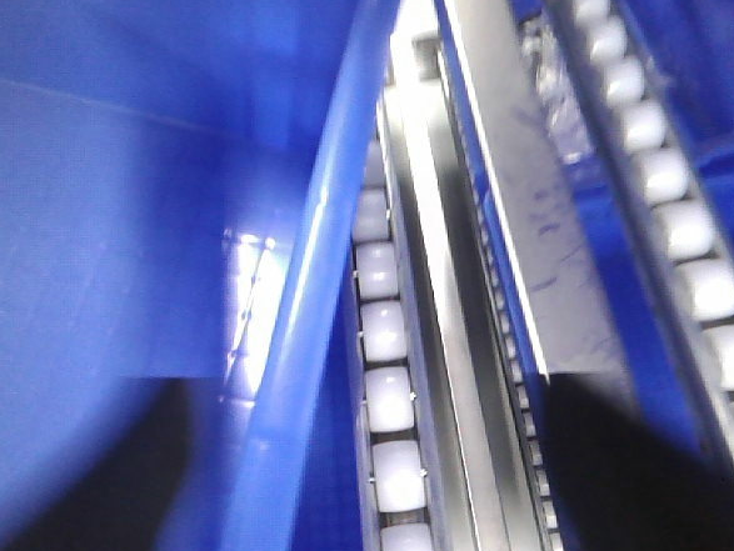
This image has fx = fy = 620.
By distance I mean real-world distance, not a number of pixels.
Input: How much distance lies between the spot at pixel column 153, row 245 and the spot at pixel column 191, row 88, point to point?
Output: 88 millimetres
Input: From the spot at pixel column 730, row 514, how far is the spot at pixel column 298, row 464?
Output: 94 millimetres
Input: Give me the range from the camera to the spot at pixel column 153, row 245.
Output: 334 millimetres
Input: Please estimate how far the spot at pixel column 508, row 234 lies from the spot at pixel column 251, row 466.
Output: 187 millimetres
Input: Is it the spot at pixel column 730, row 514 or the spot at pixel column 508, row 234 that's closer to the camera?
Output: the spot at pixel column 730, row 514
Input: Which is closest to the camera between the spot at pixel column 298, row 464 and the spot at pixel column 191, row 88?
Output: the spot at pixel column 298, row 464
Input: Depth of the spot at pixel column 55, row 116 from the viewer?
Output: 350 millimetres
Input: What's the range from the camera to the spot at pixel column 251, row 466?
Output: 145 millimetres
